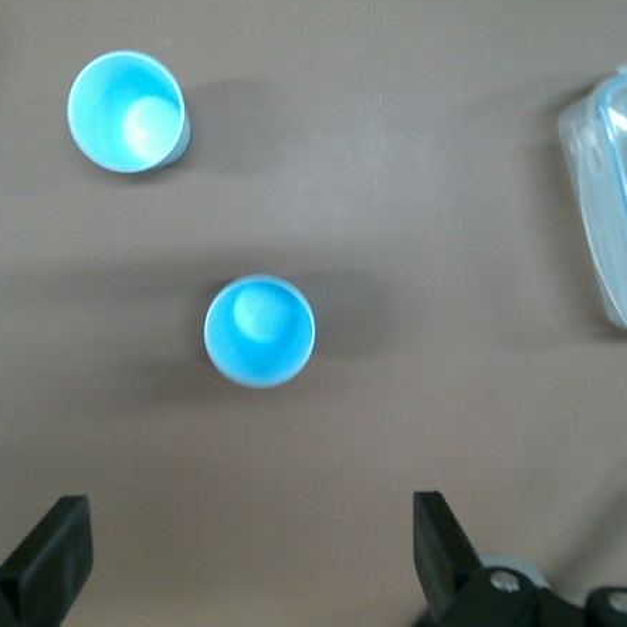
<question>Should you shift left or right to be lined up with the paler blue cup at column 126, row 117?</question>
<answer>left</answer>
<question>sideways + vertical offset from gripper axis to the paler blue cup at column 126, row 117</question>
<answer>left: 11.4 centimetres, then up: 17.1 centimetres</answer>
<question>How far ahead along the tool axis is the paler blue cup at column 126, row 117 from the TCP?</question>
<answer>28.8 centimetres</answer>
